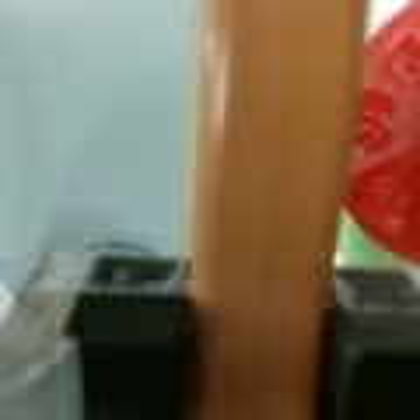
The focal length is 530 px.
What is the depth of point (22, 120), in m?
0.36
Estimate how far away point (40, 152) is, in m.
0.34
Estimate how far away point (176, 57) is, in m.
0.25
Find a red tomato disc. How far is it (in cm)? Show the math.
Location: (383, 197)
Edge pixels: (383, 29), (383, 246)
Size in the image = 246 - 29 = 217 px
Physical size ~ 5.4 cm
Distance = focal length * physical size / size in the image = 530 * 5.4 / 217 = 13.2 cm
